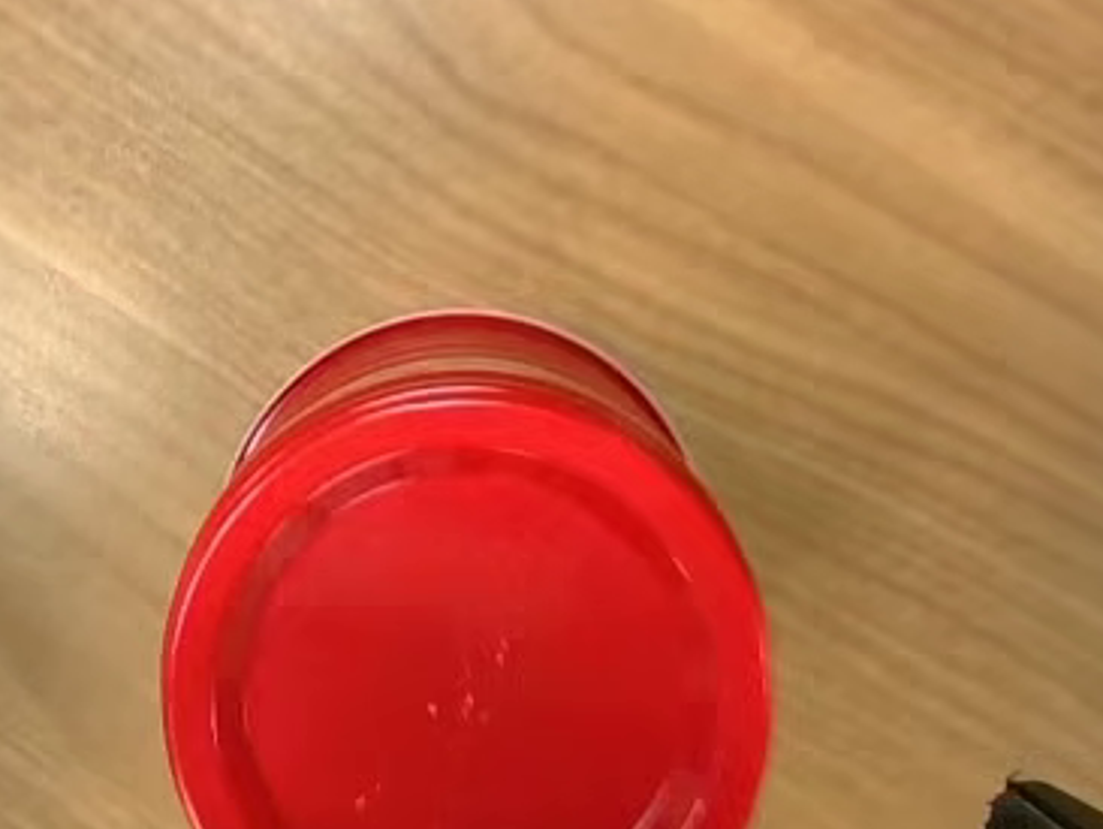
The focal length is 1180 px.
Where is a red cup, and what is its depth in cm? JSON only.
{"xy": [471, 661], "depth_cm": 11.6}
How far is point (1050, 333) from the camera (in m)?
0.22
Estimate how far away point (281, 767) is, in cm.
11.7
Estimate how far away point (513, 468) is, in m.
0.12
